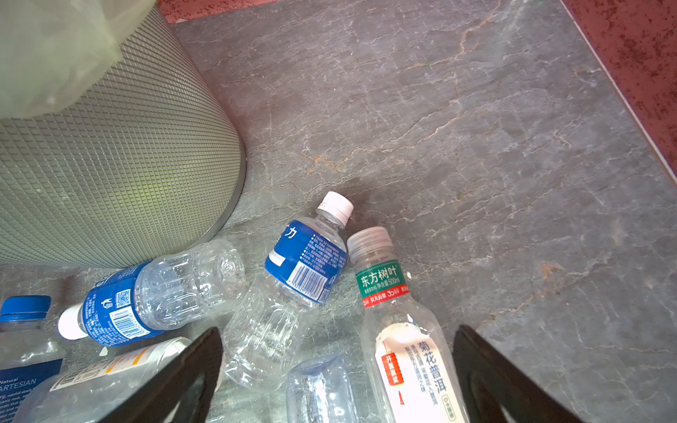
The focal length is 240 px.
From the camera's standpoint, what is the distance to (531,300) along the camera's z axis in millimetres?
219

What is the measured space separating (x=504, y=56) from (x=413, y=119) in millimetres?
148

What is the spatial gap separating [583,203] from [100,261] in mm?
466

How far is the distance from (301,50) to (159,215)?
286mm

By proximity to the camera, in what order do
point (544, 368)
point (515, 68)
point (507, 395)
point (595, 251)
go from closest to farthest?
1. point (507, 395)
2. point (544, 368)
3. point (595, 251)
4. point (515, 68)

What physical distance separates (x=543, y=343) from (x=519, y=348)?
0.021m

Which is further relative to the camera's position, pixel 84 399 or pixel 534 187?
pixel 534 187

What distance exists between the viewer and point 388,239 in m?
0.218

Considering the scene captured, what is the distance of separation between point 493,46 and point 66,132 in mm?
437

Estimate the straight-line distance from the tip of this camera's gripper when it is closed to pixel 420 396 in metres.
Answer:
0.107

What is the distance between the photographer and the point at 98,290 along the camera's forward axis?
0.205 metres

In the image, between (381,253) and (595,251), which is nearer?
(381,253)

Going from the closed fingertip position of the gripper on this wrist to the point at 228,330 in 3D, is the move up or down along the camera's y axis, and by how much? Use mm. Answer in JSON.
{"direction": "down", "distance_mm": 45}

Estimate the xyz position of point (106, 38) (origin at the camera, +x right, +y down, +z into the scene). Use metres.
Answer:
(-0.098, -0.067, 0.102)

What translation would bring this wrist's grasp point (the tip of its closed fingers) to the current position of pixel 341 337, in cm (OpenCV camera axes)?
(0.8, 6.9, 13.5)

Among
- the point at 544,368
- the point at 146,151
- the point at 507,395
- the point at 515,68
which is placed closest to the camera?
the point at 507,395

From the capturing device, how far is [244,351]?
0.608ft

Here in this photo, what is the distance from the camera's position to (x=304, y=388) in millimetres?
202

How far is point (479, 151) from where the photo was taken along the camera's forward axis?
0.271m

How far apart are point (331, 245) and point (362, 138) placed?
0.149 metres

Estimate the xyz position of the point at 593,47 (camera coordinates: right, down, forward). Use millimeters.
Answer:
(388, -222, 356)

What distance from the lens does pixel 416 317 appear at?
18.3 centimetres

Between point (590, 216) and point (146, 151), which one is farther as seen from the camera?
point (590, 216)

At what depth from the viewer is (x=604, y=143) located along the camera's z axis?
257mm

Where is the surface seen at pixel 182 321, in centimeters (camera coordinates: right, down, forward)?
(-13.5, 9.7, 21.2)

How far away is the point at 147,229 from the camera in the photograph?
0.215 meters

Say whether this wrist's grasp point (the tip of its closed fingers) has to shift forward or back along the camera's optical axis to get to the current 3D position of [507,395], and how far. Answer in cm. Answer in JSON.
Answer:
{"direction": "back", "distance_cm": 3.0}
